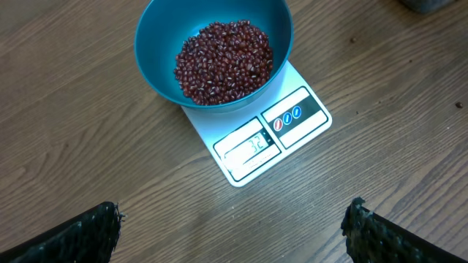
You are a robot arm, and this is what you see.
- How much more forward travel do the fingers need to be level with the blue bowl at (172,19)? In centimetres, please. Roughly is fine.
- Approx. 25 centimetres
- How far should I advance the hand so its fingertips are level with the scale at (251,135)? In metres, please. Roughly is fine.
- Approx. 0.20 metres
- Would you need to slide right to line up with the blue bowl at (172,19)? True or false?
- False
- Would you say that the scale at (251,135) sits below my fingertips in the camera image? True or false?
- False
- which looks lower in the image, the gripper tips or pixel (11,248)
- Pixel (11,248)
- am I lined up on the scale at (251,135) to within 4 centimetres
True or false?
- False
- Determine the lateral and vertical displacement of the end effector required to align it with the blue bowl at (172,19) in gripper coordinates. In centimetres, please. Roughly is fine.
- 8 centimetres left and 7 centimetres up
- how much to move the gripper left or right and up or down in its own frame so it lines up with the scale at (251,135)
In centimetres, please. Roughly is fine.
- 2 centimetres right and 6 centimetres down
